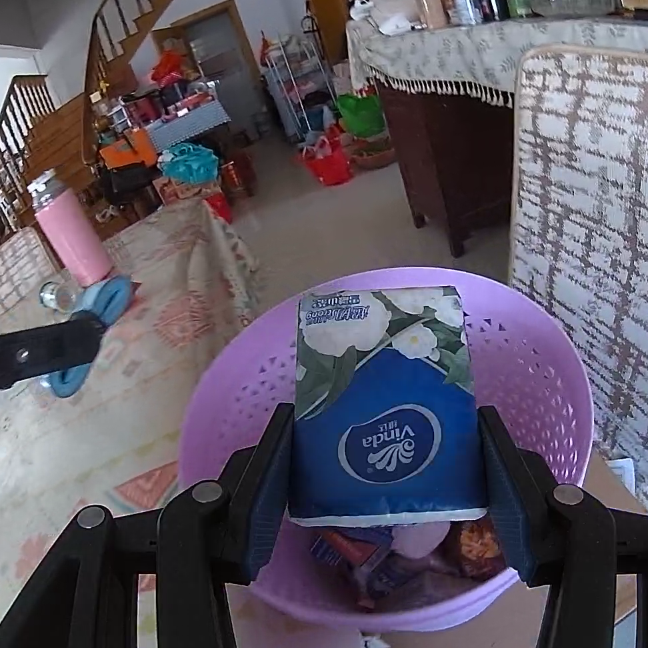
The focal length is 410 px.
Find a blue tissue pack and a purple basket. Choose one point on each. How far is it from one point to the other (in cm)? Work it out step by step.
Blue tissue pack: at (385, 444), depth ≈ 10.1 cm
Purple basket: at (526, 365), depth ≈ 24.6 cm
Difference in the image plane ≈ 8.9 cm
Depth difference = 24.6 − 10.1 = 14.5 cm
Total distance = √(difference in the image plane² + depth difference²) = √(8.9² + 14.5²) = 17.0 cm
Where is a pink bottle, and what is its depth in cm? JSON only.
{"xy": [59, 215], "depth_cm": 42.5}
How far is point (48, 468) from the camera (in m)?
0.231
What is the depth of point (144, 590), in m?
0.148
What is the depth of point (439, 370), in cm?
11.3
